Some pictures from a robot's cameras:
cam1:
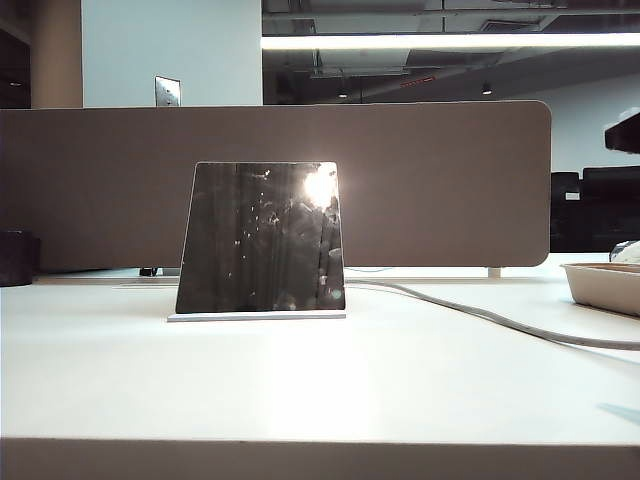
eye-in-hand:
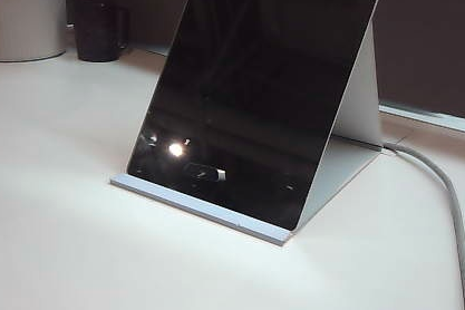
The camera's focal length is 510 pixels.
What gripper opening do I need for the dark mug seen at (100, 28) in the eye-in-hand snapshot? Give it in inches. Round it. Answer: Around 4 inches, I'd say.
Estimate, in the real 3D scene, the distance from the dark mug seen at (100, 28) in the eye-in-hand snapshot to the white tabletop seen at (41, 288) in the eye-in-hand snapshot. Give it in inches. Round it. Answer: 26 inches or so.
